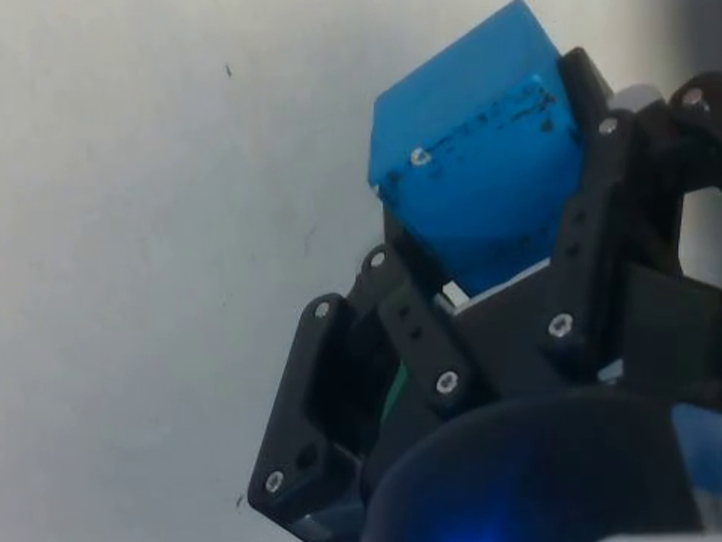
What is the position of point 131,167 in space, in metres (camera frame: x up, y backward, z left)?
(0.045, -0.401, 0.099)

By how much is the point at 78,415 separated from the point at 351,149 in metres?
0.208

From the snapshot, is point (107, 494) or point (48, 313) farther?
point (107, 494)

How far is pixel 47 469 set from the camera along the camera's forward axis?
49.9cm

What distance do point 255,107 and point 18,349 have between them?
0.585 ft

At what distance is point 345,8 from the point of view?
1.183 ft

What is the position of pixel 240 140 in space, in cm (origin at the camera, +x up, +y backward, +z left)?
(5.6, -39.2, 5.1)

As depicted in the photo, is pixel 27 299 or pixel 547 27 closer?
pixel 547 27

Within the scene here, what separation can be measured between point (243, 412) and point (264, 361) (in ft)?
0.117

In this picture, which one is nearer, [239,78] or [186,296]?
[239,78]

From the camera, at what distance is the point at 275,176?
40.1cm

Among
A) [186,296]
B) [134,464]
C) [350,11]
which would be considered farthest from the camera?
[134,464]

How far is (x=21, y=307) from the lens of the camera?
44.2 centimetres

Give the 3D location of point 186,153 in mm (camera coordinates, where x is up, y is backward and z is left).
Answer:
(50, -396, 75)

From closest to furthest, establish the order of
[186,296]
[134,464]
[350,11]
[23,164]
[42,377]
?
1. [350,11]
2. [23,164]
3. [186,296]
4. [42,377]
5. [134,464]

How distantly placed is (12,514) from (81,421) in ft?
0.279

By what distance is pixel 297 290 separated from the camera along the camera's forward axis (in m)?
0.433

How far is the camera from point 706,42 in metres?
0.363

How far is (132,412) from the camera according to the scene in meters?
0.476

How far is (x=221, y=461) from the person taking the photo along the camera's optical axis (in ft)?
1.617

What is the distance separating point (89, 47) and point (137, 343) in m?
0.148

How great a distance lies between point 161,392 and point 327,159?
0.519 ft

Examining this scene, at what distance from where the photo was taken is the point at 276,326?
0.444 meters
